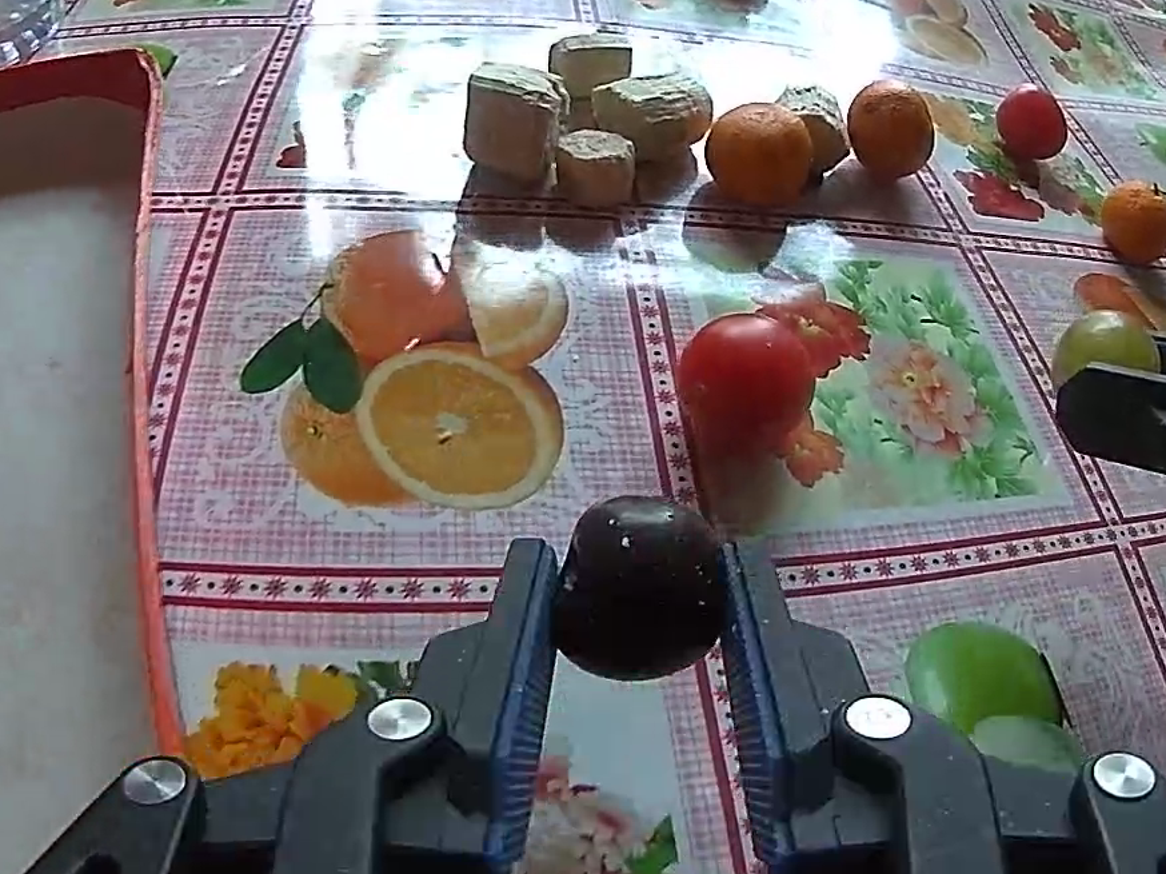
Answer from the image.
Suppose something hits the red tomato at <745, 380> on the side opposite the green fruit at <967, 670>. Does the red tomato at <745, 380> move right or left in the image?
1: left
2: right
2
To wedge a folded napkin into the gap between the red tomato at <745, 380> and the green fruit at <967, 670>, which side of the green fruit at <967, 670> should it go against, from the camera's view: left or right?
1: left
2: right
1
